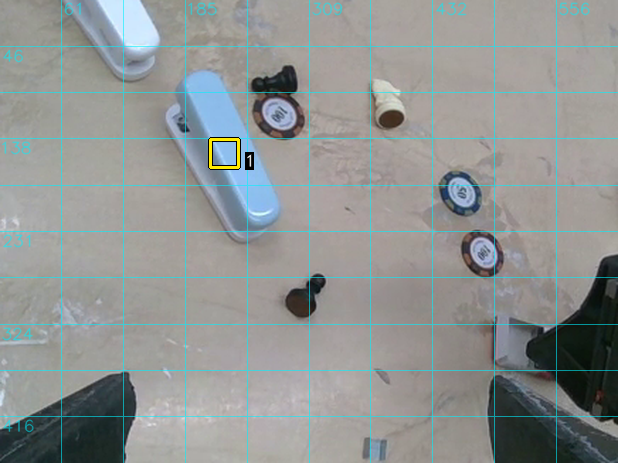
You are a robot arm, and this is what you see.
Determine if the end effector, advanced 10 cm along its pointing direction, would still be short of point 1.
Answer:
Yes
